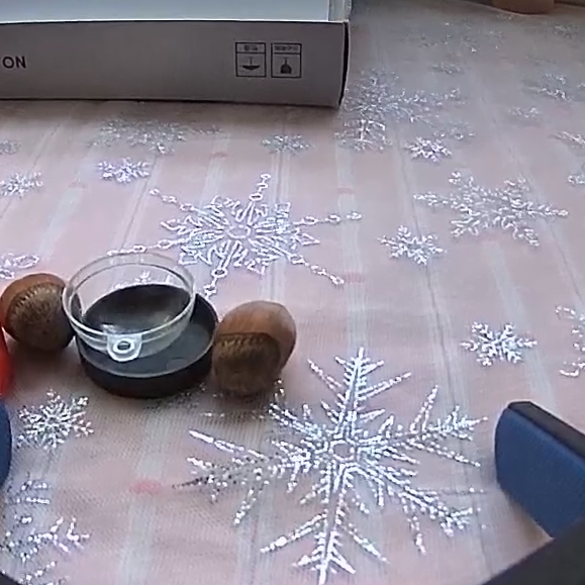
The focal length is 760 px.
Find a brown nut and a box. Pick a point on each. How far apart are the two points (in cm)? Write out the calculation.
Brown nut: pixel (30, 306), depth ≈ 16.8 cm
Box: pixel (272, 46), depth ≈ 28.9 cm
Difference across the image ≈ 10.6 cm
Depth difference = 28.9 - 16.8 = 12.1 cm
Straight-line distance = sqrt(difference across the image^2 + depth difference^2) = sqrt(10.6^2 + 12.1^2) = 16.1 cm
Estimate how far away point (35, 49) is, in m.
0.30
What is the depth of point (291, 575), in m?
0.13
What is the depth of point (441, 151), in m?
0.27
